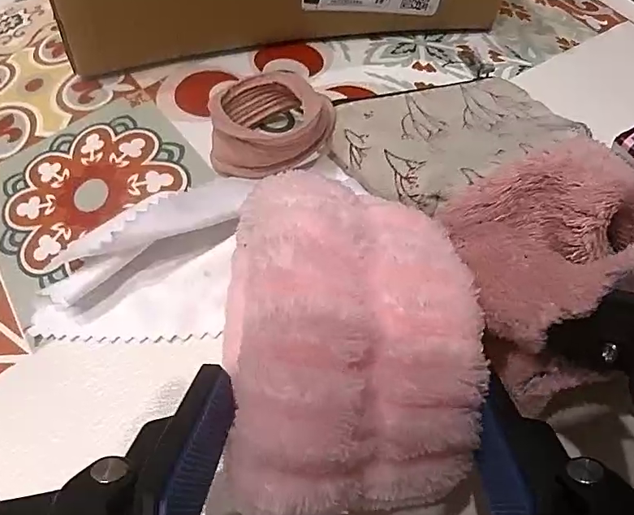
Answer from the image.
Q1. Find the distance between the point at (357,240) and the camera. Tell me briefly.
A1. The camera is 4.1 in from the point at (357,240).

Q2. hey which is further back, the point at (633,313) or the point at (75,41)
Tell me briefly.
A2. I think the point at (75,41).

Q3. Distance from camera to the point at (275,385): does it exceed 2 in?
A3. yes

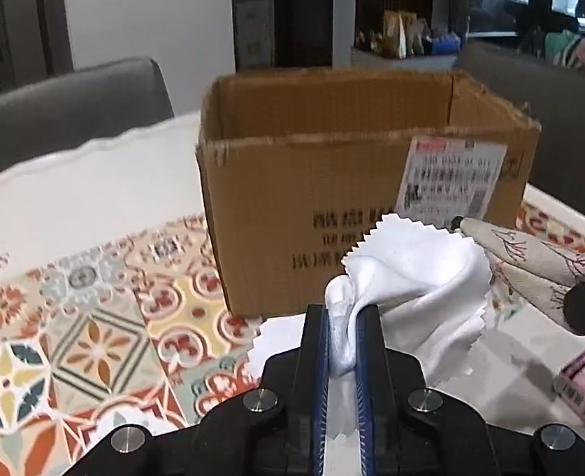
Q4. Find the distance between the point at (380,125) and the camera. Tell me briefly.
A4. The camera is 15.4 in from the point at (380,125).

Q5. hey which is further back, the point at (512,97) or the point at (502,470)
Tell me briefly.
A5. I think the point at (512,97).

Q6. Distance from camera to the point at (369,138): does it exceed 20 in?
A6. no

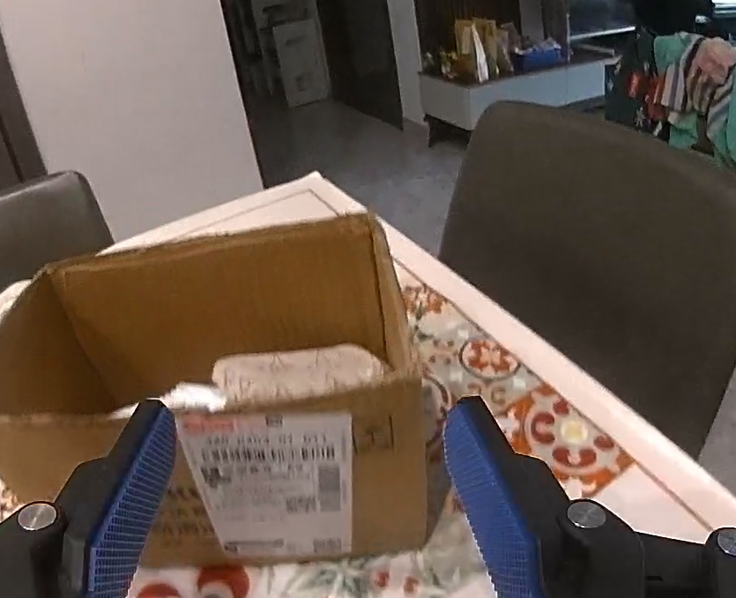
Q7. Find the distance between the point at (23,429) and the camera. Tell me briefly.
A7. The camera is 8.2 in from the point at (23,429).

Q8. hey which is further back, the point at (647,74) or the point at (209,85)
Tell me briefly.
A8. I think the point at (209,85).

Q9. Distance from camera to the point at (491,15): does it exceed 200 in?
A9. no

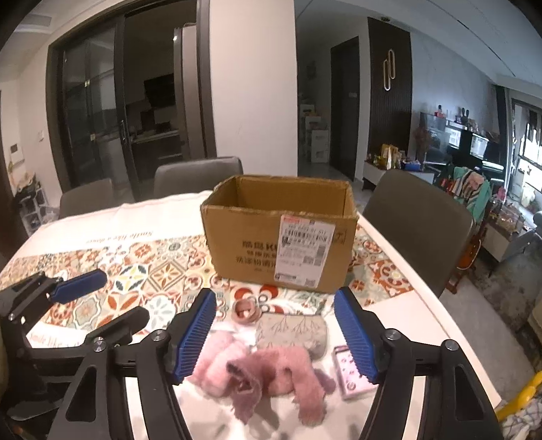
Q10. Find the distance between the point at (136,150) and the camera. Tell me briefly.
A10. The camera is 117.6 in from the point at (136,150).

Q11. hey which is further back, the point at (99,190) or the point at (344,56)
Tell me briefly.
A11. I think the point at (344,56).

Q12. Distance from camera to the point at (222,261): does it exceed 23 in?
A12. no

